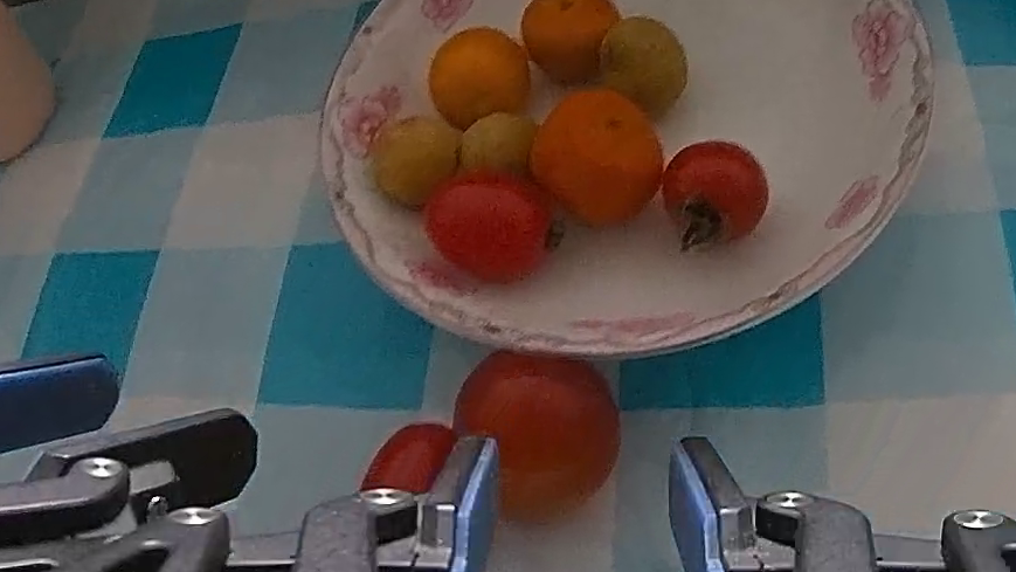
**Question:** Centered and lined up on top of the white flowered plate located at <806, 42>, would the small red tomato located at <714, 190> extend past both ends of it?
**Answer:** no

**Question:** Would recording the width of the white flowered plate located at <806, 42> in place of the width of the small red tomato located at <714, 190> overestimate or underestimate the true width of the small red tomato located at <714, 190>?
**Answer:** overestimate

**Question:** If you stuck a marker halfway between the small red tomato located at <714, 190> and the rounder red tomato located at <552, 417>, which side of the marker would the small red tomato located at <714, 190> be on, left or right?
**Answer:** right

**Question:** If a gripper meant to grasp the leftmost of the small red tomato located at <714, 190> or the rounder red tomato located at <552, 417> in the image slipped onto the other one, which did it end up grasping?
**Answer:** the small red tomato

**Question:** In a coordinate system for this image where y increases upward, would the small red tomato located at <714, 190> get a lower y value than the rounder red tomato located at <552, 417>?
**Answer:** no

